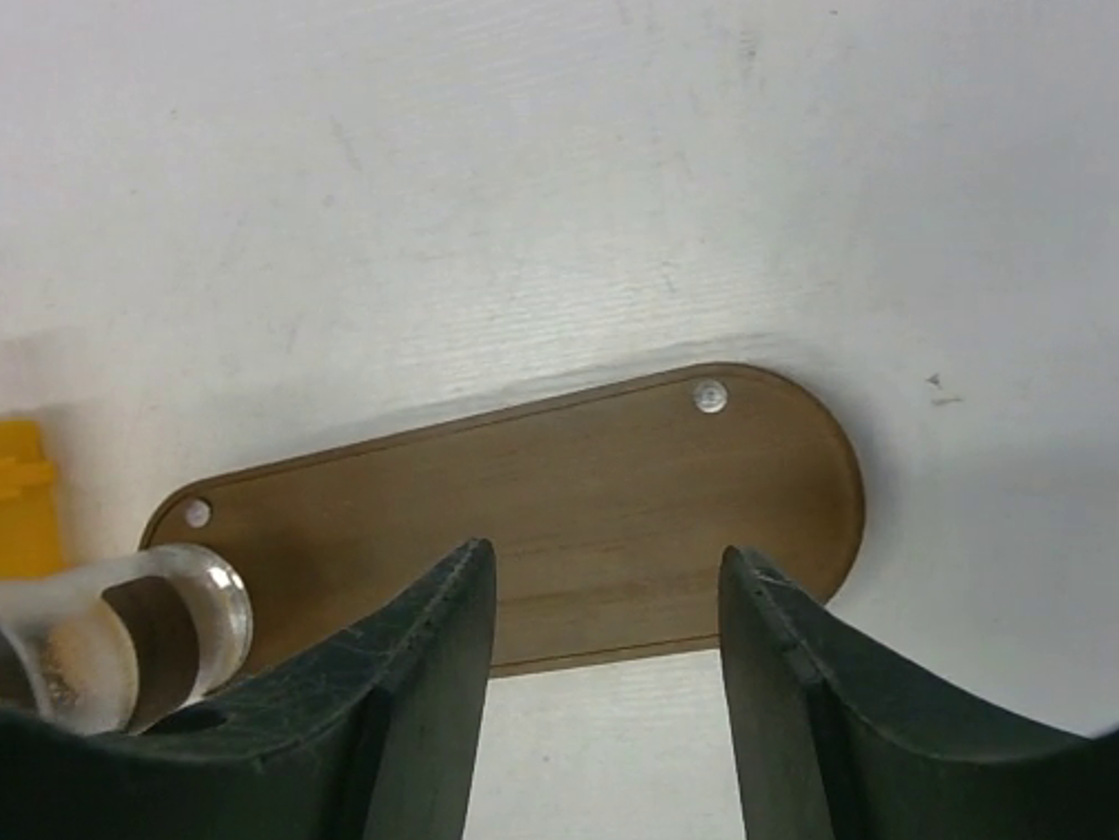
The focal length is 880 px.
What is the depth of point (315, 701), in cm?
7.9
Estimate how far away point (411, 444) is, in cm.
33.5
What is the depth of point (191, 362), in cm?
38.8
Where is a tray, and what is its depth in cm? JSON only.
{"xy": [581, 502], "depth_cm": 32.0}
